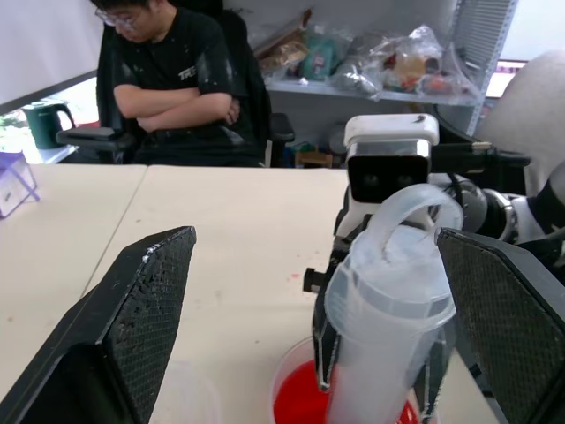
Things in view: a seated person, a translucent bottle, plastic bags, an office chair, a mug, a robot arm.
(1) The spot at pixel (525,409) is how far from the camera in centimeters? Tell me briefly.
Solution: I'd estimate 6 centimeters.
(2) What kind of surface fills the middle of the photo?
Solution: It is a pale cream-coloured tabletop.
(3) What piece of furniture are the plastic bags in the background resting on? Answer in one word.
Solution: Shelf
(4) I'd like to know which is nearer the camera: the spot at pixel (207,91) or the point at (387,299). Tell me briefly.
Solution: That would be the point at (387,299).
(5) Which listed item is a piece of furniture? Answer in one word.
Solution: Chair
